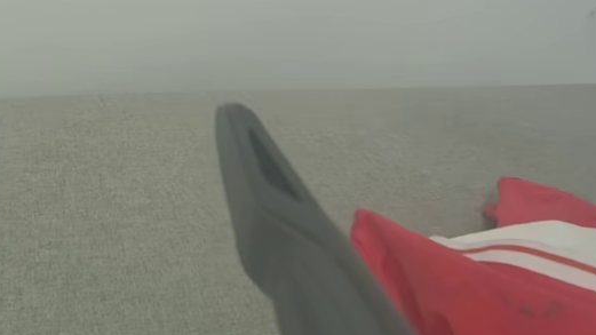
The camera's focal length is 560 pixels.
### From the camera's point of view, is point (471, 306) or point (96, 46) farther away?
point (96, 46)

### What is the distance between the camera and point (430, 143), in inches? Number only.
18.1

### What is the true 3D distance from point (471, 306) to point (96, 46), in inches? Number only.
18.1

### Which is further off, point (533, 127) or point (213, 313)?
point (533, 127)

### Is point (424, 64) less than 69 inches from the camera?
Yes

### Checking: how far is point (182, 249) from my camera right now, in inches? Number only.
12.0

